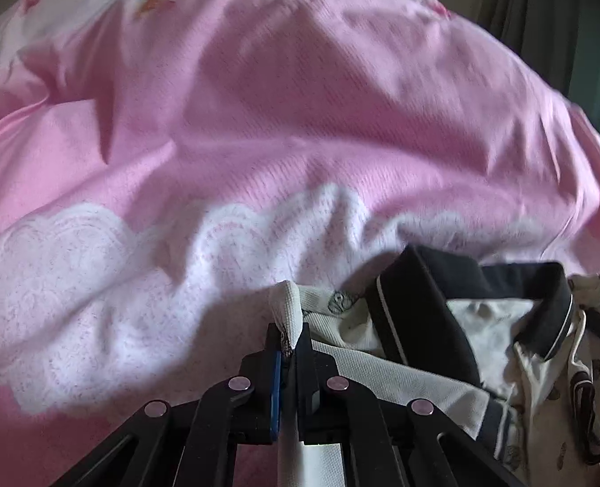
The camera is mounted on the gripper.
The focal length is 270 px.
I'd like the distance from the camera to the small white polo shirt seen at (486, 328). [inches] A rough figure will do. about 5 in
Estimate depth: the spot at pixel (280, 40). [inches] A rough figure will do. about 6 in
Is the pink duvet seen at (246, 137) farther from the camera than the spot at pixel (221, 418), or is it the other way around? the pink duvet seen at (246, 137)
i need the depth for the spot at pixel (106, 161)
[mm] about 177 mm
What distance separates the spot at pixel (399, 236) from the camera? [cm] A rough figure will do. about 14 cm
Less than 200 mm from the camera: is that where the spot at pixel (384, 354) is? yes
